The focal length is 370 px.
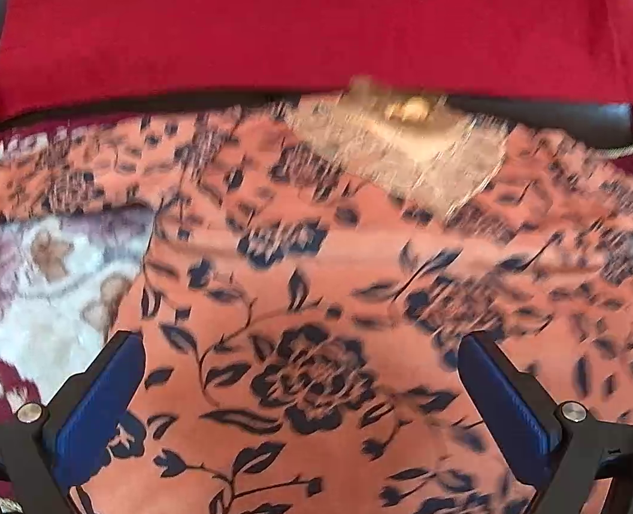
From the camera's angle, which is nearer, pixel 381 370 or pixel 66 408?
pixel 66 408

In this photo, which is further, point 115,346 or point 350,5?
point 350,5

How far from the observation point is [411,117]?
16.76 inches

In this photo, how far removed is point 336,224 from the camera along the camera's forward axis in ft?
0.96

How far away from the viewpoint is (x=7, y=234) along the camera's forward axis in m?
0.27

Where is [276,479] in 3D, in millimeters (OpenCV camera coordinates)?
(-22, 132, 188)

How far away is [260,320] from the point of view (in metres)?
0.25

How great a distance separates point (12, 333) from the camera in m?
0.22

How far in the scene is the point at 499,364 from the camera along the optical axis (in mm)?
92

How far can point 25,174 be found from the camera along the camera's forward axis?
0.33m

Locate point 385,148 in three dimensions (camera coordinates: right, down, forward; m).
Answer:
(0.072, -0.110, 0.363)

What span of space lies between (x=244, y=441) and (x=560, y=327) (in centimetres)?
23.6

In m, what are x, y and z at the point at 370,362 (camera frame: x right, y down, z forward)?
(0.035, 0.067, 0.227)

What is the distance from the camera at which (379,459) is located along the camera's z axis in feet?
0.62

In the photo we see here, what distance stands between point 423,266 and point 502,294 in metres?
0.07

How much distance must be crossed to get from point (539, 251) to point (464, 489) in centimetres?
20.6

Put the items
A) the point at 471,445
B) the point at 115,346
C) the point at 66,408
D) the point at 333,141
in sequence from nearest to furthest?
the point at 66,408
the point at 115,346
the point at 471,445
the point at 333,141

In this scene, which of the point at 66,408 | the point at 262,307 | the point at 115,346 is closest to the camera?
the point at 66,408

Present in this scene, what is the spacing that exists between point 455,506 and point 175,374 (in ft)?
0.65

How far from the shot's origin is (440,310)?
0.792 ft

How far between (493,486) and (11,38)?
0.83 meters

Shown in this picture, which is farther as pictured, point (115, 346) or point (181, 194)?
point (181, 194)

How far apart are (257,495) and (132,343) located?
143 mm
